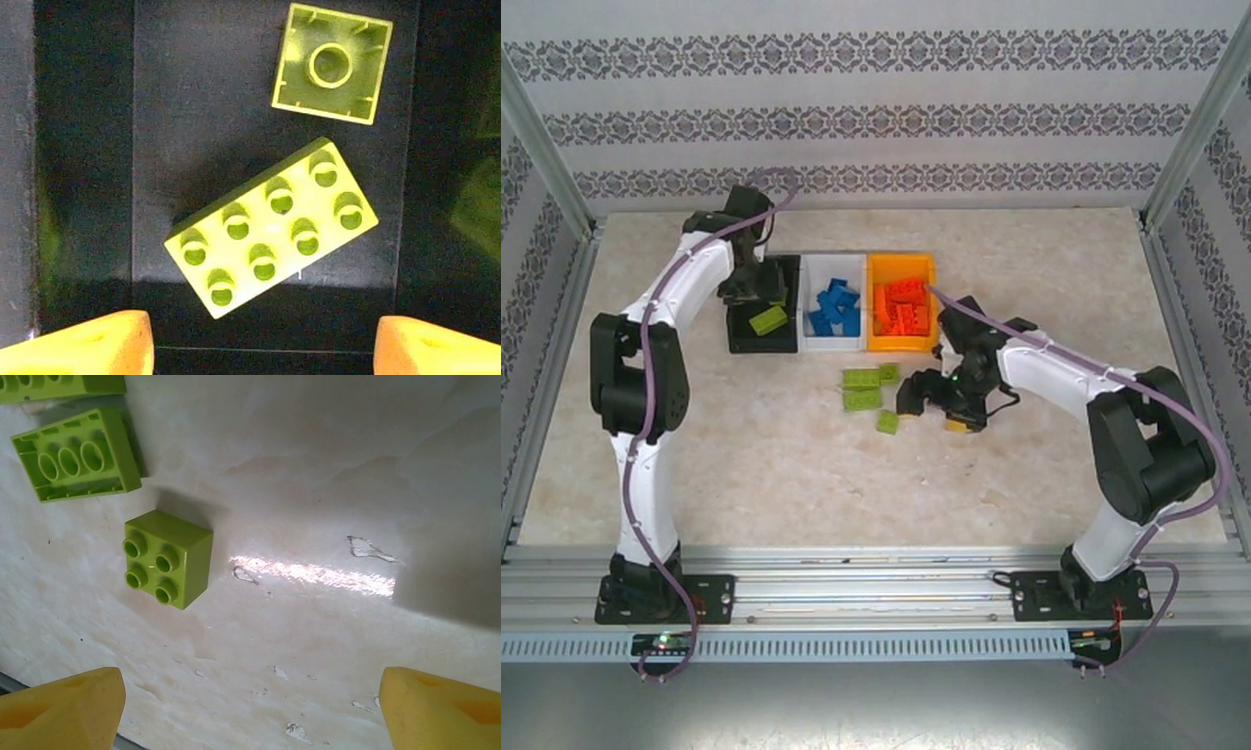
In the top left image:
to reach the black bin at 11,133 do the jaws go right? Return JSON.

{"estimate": false}

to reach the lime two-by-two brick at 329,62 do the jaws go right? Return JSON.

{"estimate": true}

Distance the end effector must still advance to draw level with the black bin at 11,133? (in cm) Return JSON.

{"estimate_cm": 1.9}

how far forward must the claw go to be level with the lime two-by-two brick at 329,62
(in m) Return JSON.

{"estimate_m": 0.083}

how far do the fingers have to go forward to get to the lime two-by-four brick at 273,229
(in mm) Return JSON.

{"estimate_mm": 61}

